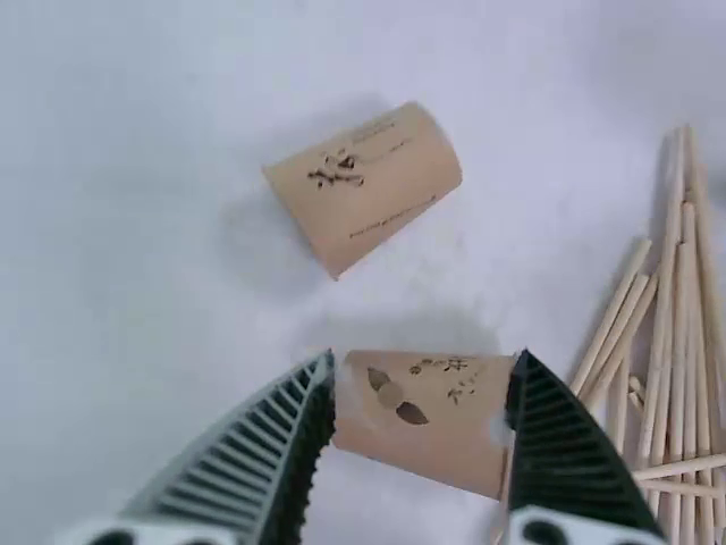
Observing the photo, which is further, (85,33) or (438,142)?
(85,33)

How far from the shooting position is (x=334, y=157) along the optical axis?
23.9 cm

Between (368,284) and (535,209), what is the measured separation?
104mm

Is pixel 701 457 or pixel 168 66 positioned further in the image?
pixel 168 66

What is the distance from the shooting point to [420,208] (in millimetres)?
253

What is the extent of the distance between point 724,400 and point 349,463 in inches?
7.89

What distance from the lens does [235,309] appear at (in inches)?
12.05

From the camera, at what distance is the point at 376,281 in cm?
29.7

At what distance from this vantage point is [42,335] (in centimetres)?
32.0

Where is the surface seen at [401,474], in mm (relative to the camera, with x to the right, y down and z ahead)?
(21, 115, 292)

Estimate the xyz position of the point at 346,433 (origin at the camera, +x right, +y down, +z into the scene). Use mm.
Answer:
(-8, 77, 245)

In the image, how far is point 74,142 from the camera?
326 mm

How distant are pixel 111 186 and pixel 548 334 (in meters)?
0.276

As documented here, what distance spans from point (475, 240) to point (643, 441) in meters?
0.136

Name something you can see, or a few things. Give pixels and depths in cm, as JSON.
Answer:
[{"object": "paper cup", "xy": [437, 430], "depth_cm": 21.5}]

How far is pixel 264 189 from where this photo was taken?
0.309 m

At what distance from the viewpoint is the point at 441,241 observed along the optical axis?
29.4 centimetres
